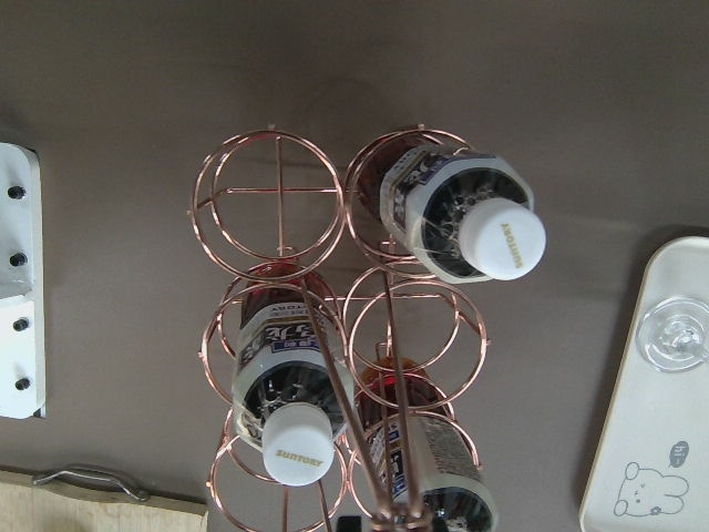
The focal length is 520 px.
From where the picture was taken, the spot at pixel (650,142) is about 0.413 m away.
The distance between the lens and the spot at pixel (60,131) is 0.435 m.
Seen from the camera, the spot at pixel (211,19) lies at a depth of 0.406 m.
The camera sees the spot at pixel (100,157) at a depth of 0.439 m.
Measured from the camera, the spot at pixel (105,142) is 0.435 m away.
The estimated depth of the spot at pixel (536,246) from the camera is 0.233 m.
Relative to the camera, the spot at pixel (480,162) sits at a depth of 0.261 m.
